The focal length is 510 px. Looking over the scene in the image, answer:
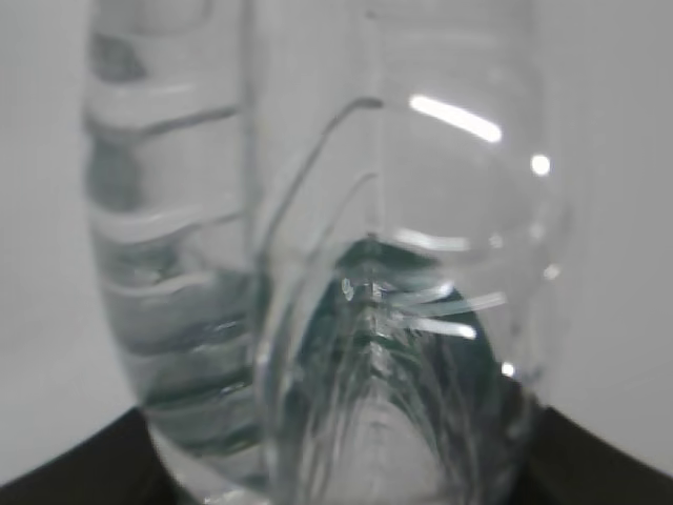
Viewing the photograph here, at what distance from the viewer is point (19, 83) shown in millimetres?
173

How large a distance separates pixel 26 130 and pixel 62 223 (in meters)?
0.036

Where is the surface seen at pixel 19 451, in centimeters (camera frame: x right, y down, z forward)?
(-10.8, 7.4, 17.5)

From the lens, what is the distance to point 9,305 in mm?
172

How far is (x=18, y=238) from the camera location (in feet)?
0.574

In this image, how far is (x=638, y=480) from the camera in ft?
0.204

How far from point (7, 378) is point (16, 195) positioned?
0.198 feet

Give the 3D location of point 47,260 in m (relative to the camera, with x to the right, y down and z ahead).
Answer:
(-0.105, 0.010, 0.188)

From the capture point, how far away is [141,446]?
0.072 metres

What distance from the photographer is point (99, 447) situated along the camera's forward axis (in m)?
0.072

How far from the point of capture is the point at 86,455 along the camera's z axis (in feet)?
0.230

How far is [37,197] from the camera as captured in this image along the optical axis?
182 millimetres

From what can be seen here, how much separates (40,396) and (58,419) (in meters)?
0.015

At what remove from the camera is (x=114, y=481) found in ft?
0.208

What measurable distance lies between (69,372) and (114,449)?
0.474ft

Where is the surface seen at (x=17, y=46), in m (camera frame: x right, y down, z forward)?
(-0.106, -0.062, 0.172)
